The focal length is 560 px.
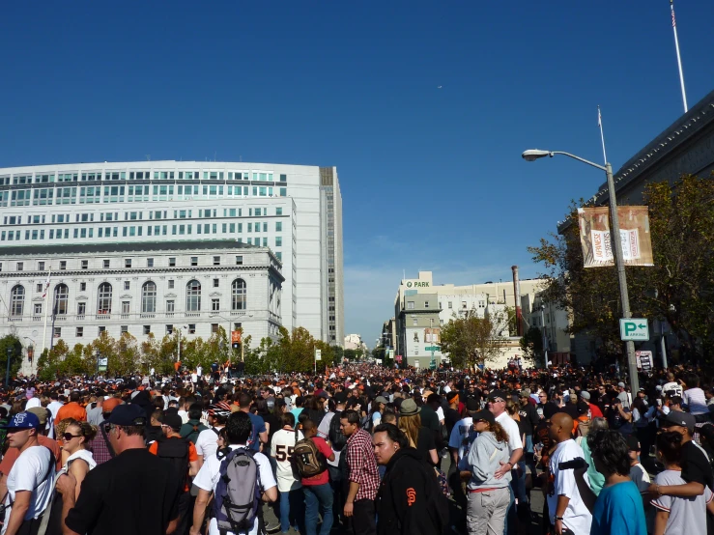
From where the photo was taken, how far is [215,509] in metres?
5.48

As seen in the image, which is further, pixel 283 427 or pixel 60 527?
pixel 283 427

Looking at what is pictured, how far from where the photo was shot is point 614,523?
153 inches

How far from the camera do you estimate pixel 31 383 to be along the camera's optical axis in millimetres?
30734

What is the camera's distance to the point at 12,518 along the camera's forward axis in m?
4.93

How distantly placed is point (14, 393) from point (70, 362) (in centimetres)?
4553

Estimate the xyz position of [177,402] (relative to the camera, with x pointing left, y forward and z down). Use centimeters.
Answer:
(462, 1433, 346)

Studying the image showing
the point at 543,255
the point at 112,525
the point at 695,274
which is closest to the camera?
the point at 112,525

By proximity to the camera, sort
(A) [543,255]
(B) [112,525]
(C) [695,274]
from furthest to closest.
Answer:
(A) [543,255] > (C) [695,274] > (B) [112,525]

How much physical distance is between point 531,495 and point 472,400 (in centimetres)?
357

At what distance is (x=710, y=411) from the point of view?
42.3ft

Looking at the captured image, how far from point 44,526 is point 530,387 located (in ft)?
51.0

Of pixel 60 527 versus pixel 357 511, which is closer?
pixel 60 527

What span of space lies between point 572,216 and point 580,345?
118 feet

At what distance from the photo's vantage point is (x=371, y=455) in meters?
6.43

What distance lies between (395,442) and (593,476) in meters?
2.11

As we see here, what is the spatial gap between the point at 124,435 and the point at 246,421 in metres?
1.36

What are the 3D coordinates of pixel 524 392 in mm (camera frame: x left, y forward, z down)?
(-4294, 14328, 3215)

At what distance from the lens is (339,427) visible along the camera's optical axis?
9648mm

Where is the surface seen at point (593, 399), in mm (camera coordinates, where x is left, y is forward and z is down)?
(-7415, 17469, 4131)

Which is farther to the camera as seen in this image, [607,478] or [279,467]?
[279,467]

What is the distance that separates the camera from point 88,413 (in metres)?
12.8

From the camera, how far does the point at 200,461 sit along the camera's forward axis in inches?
311
